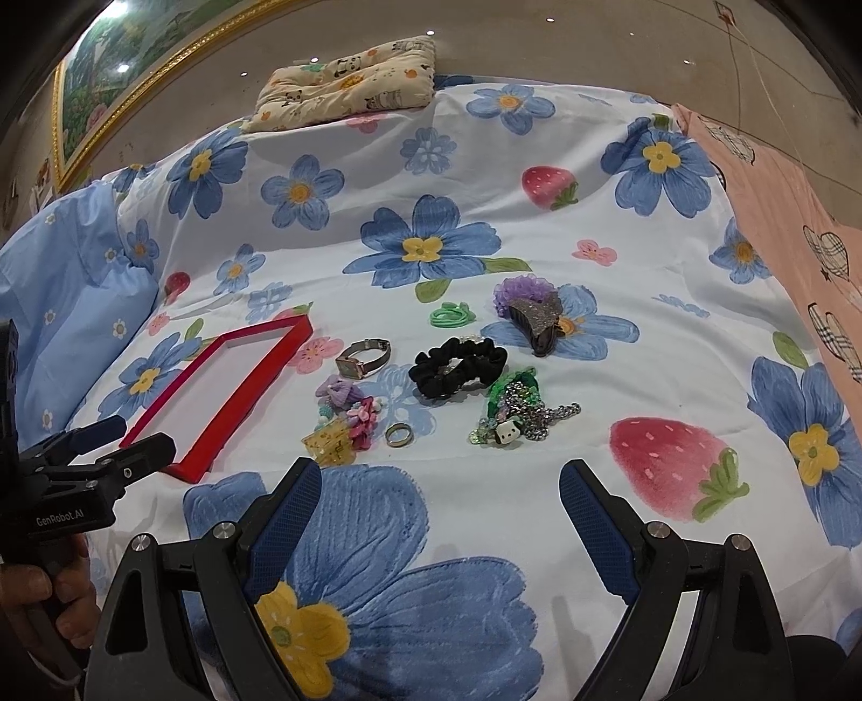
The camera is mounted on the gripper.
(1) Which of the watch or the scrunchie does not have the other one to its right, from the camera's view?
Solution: the scrunchie
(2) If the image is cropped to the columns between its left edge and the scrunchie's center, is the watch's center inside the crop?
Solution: yes
